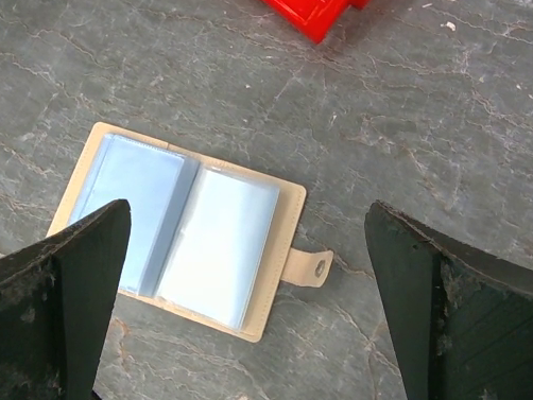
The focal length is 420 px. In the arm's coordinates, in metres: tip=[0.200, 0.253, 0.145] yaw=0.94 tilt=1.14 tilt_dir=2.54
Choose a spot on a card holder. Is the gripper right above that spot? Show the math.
Card holder: pixel (286, 263)
Spot straight below the gripper: (257, 236)
Gap right in the picture: about 0.017 m
Gap up in the picture: about -0.017 m
Picture right, in the arm's axes = (cos(yaw), sin(yaw)) = (cos(0.94), sin(0.94)) = (0.590, 0.808)
Picture up, in the arm's axes = (-sin(yaw), cos(yaw)) = (-0.808, 0.590)
Move = gap right * picture right + gap up * picture up = 0.017 * (0.590, 0.808) + (-0.017) * (-0.808, 0.590) = (0.024, 0.004) m
Goal = tip + move = (0.200, 0.253) + (0.024, 0.004) = (0.224, 0.257) m
Distance to move = sqrt(0.024^2 + 0.004^2) = 0.024 m
Lined up (within 0.02 m)? 0.024 >= 0.02, so no
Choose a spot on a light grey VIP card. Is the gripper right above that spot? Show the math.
Light grey VIP card: pixel (222, 233)
Spot straight below the gripper: (257, 236)
Gap right in the picture: about -0.023 m
Gap up in the picture: about 0.002 m
Picture right, in the arm's axes = (cos(yaw), sin(yaw)) = (cos(0.94), sin(0.94)) = (0.590, 0.808)
Picture up, in the arm's axes = (-sin(yaw), cos(yaw)) = (-0.808, 0.590)
Move = gap right * picture right + gap up * picture up = -0.023 * (0.590, 0.808) + 0.002 * (-0.808, 0.590) = (-0.015, -0.017) m
Goal = tip + move = (0.200, 0.253) + (-0.015, -0.017) = (0.185, 0.236) m
Distance to move = sqrt((-0.015)^2 + (-0.017)^2) = 0.023 m
Lined up (within 0.02 m)? 0.023 >= 0.02, so no
